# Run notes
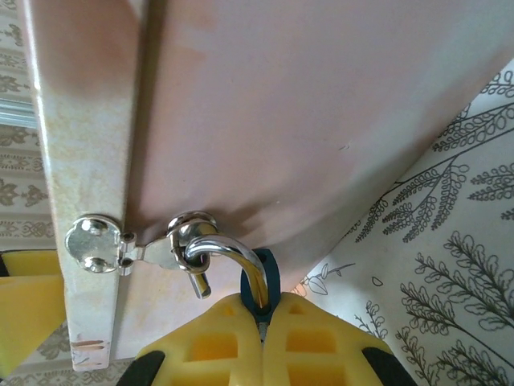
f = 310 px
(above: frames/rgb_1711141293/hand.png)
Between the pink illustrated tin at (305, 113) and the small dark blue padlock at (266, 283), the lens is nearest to the pink illustrated tin.
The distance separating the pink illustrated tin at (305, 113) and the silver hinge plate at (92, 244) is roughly 5.8 centimetres.
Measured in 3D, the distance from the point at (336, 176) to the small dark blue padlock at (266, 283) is 3.5 centimetres.
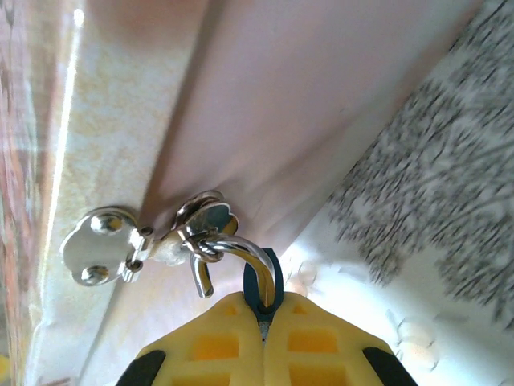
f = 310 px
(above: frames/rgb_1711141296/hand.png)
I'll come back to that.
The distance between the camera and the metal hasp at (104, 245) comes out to 6.9 centimetres.
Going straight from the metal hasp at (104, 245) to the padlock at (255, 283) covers 4.0 centimetres.
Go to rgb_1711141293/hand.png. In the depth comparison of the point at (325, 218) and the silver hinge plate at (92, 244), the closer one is the silver hinge plate at (92, 244).
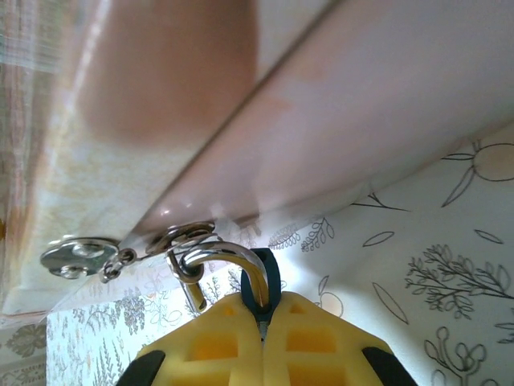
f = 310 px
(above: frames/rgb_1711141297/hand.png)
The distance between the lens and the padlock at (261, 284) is 8.4 centimetres.
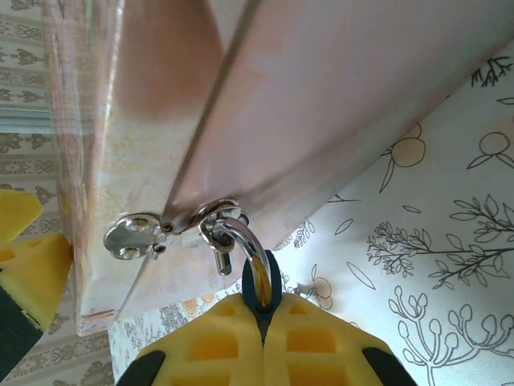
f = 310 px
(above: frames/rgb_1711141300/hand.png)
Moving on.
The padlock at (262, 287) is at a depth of 8.5 centimetres.
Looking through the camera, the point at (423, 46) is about 6.4 centimetres away.
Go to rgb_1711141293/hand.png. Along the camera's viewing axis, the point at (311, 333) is 7.1 centimetres out.
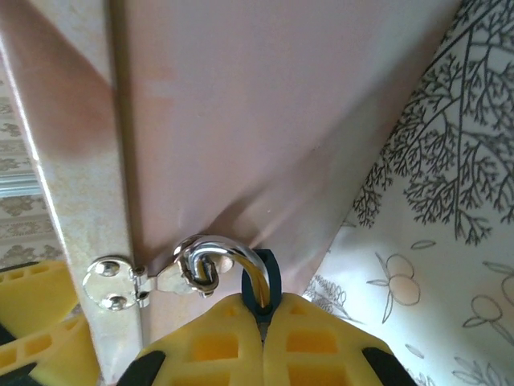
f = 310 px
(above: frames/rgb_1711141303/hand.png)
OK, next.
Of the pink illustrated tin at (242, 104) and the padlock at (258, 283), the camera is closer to the pink illustrated tin.
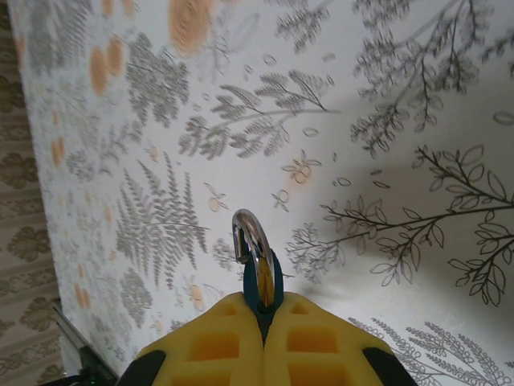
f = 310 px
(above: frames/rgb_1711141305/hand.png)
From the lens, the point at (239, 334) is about 7.0 centimetres away.
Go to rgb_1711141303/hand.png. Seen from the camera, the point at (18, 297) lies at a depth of 18.9 centimetres.
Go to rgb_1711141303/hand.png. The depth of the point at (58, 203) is 6.1 centimetres.
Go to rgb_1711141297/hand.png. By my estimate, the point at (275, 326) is 7.2 centimetres from the camera.
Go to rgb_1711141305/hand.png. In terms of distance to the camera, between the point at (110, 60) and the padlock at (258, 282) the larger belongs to the point at (110, 60).
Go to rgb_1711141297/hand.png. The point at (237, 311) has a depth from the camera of 8.0 centimetres.
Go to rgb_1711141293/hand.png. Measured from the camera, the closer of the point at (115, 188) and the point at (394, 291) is the point at (115, 188).
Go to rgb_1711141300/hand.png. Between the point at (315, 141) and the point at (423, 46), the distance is 3.0 centimetres.
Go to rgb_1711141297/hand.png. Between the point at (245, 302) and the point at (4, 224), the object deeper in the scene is the point at (4, 224).
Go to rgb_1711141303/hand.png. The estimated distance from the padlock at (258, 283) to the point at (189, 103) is 5.0 centimetres.
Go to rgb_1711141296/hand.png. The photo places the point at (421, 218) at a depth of 8.9 centimetres.
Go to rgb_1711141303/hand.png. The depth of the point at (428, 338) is 8.6 centimetres.
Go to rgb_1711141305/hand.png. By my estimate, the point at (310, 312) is 7.9 centimetres from the camera.
